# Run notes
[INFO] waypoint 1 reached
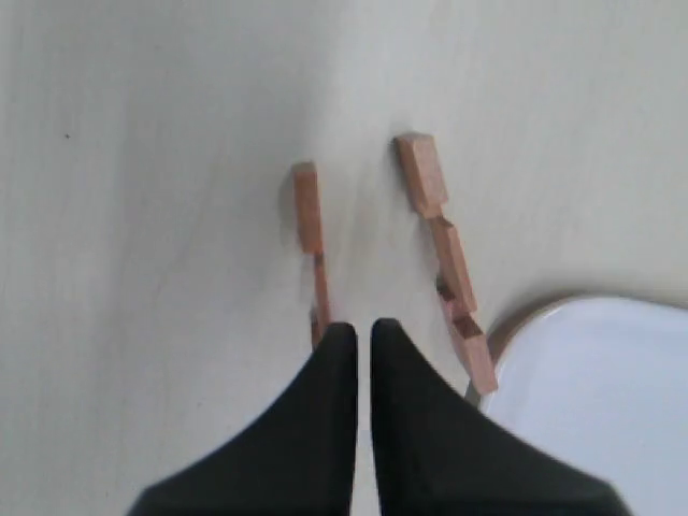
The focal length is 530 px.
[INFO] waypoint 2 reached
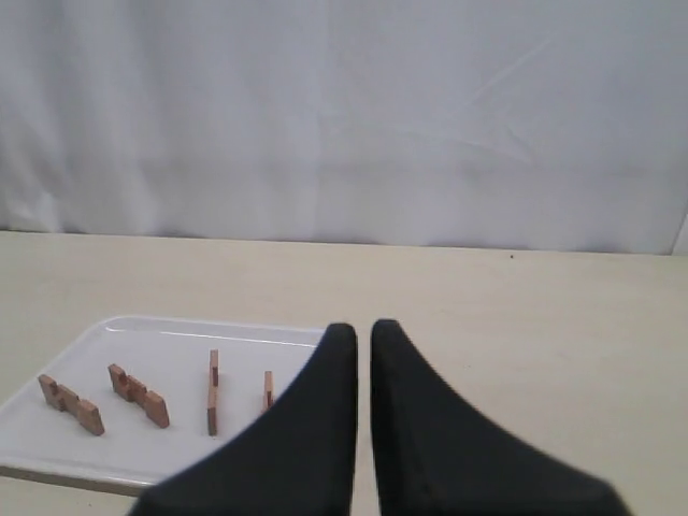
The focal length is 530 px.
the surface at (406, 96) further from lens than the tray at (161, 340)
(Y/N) Y
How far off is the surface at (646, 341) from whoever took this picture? Depth: 0.514 m.
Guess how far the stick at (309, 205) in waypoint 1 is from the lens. It's about 0.152 m away.
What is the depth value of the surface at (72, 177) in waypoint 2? 0.751 m or so.
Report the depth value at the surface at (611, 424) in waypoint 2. Looks like 0.415 m.
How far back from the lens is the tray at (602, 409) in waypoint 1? That's 0.182 m.
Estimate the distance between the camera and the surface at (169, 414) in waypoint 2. I'd estimate 0.431 m.
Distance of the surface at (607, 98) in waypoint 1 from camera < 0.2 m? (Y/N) Y
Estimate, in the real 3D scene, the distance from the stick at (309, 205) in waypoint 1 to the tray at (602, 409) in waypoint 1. 0.123 m or so.
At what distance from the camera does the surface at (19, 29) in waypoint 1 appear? Its depth is about 0.140 m.
